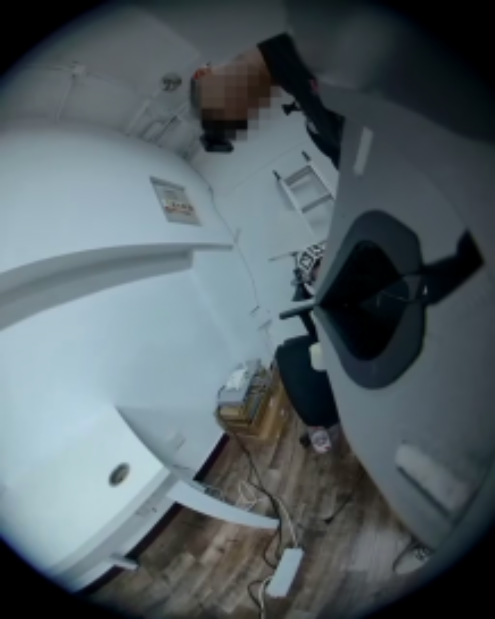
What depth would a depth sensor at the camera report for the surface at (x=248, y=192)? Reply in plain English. About 1.448 m.
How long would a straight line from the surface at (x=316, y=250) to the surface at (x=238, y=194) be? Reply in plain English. It's about 1.595 m.
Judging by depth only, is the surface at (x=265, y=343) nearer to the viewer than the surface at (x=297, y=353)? No
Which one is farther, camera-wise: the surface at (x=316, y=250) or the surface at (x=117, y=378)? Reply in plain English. Farther: the surface at (x=117, y=378)
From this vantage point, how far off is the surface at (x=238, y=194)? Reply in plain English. Maybe 1.499 m.
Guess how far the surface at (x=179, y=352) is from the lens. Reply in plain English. It's about 0.851 m away.
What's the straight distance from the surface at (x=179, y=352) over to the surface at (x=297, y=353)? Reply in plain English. About 0.690 m apart.
